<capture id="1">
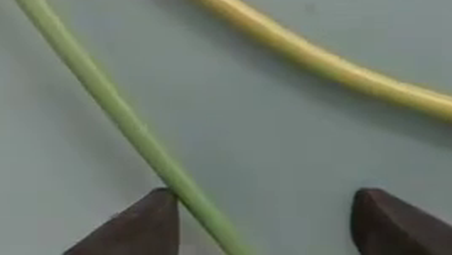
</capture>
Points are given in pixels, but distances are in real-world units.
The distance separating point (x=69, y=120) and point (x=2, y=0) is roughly 3 cm.
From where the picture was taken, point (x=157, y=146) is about 11 cm away.
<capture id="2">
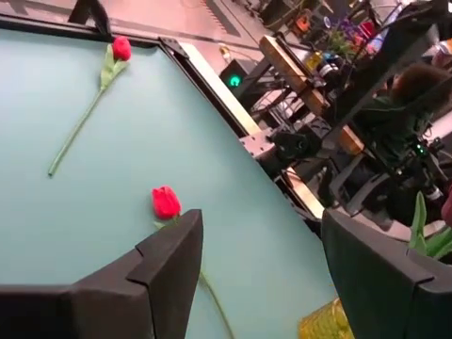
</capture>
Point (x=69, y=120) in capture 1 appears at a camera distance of 11 cm.
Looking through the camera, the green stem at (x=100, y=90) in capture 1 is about 11 cm away.
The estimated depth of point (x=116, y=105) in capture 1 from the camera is 11 cm.
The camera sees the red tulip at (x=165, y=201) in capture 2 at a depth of 41 cm.
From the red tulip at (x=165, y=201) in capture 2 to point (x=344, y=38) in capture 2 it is 188 cm.
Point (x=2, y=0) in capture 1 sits 11 cm from the camera.
